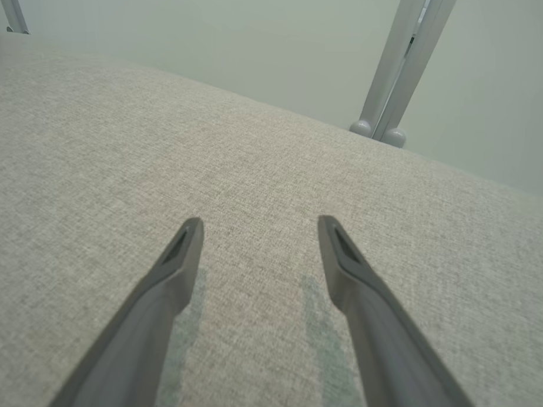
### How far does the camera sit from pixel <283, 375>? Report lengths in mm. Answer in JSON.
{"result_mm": 97}

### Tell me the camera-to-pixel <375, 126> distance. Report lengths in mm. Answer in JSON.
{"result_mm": 564}

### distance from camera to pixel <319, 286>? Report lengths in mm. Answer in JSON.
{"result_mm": 124}

